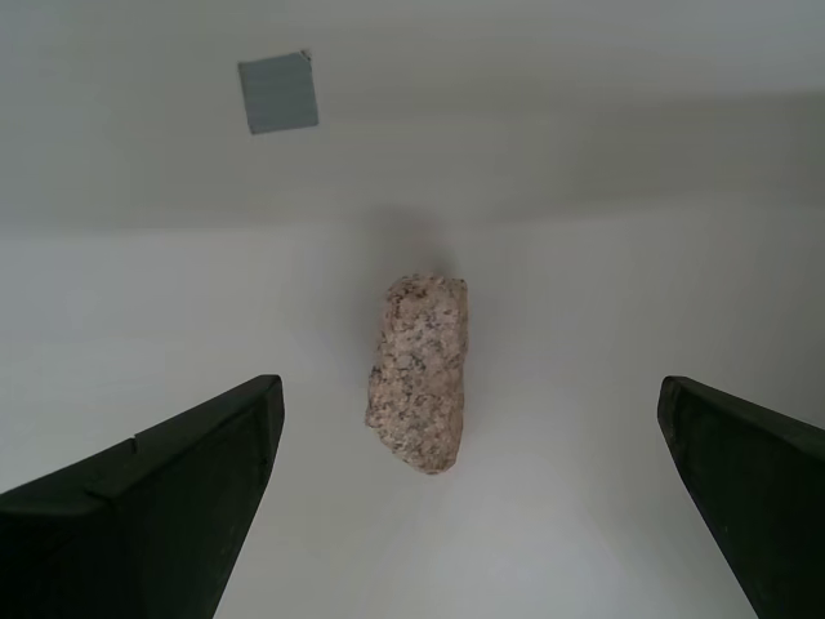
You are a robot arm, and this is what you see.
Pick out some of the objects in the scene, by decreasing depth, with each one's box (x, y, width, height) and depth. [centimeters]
1. gray tape square: [238, 52, 80, 82]; 16.3 cm
2. speckled granite stone: [366, 275, 102, 200]; 14.4 cm

